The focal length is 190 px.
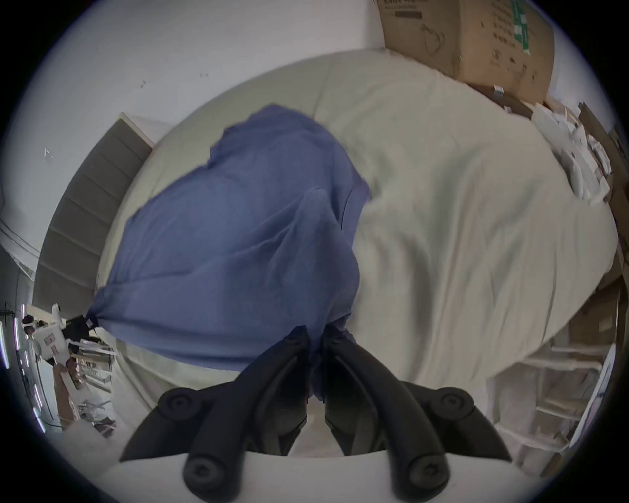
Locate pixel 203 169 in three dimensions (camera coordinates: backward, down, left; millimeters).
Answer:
(-301, -161, 217)

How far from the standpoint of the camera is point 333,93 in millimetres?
303

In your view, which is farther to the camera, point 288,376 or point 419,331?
point 419,331

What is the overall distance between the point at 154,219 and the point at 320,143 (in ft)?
1.20

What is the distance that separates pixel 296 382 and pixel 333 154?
0.771 ft

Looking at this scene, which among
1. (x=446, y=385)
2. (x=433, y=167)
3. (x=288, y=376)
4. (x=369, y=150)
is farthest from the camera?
(x=369, y=150)

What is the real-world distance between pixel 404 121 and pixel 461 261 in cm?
23.1

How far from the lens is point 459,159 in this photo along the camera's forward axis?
173mm

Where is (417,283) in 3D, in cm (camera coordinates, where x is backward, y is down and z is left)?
(-14.1, 2.7, -8.8)

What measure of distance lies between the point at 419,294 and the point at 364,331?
2.19 inches

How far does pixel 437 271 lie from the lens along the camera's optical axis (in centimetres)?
13.8

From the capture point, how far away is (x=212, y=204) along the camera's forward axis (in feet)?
0.82

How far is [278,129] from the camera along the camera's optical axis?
10.59 inches

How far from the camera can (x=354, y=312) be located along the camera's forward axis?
15.0 centimetres

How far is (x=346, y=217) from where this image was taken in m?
0.18

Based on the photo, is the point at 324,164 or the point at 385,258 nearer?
the point at 385,258

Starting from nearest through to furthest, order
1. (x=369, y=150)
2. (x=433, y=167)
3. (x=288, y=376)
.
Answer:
1. (x=288, y=376)
2. (x=433, y=167)
3. (x=369, y=150)

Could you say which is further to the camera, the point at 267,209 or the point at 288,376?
the point at 267,209

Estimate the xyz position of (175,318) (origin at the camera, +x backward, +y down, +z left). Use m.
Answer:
(-0.192, 0.088, 0.184)

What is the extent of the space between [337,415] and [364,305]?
93 millimetres

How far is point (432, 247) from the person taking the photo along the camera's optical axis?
0.15 meters

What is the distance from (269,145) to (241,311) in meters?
0.24

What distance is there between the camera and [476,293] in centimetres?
12.2
